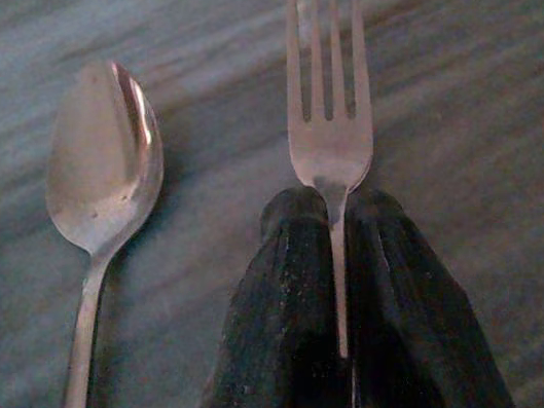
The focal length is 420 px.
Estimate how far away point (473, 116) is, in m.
0.122
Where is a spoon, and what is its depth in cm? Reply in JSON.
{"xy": [104, 178], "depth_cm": 11.9}
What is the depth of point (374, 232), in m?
0.073
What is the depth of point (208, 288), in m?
0.098
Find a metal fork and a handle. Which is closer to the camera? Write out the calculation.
Metal fork: pixel (330, 150), depth ≈ 11.9 cm
Handle: pixel (431, 381), depth ≈ 5.6 cm
Comparison: 5.6 < 11.9
Closer: handle
